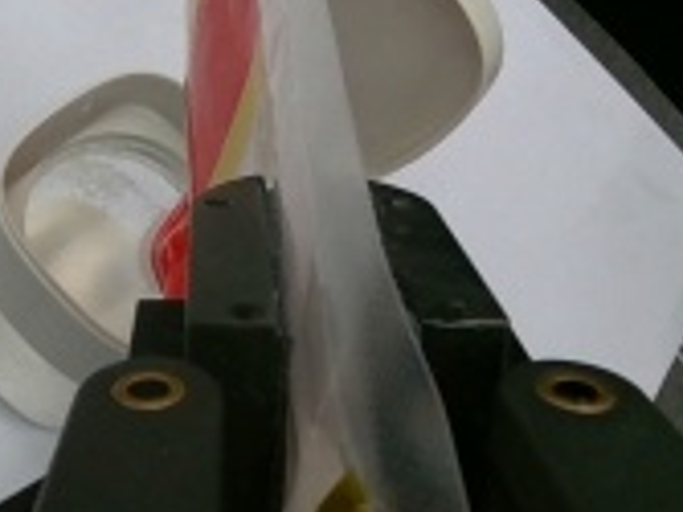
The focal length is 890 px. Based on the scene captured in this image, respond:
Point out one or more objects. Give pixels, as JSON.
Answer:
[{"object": "open container", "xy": [67, 251]}, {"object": "packet", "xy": [312, 161]}]

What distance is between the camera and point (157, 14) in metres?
0.380

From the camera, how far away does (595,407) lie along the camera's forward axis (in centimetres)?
7.7

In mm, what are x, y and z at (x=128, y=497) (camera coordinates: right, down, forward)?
(-15, 17, 63)

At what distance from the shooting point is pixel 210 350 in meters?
0.084

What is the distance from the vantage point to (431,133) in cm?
22.9

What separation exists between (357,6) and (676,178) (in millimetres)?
345

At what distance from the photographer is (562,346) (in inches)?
17.08

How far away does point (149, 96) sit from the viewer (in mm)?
251

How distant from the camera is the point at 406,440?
0.077 metres

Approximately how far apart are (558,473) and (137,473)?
3.1cm

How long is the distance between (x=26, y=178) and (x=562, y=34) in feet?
1.182

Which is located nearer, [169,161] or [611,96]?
[169,161]

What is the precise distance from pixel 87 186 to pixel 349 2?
12.5 centimetres

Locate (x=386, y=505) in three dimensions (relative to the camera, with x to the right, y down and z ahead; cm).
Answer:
(0.3, 2.1, 7.5)

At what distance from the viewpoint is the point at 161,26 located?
37.9cm
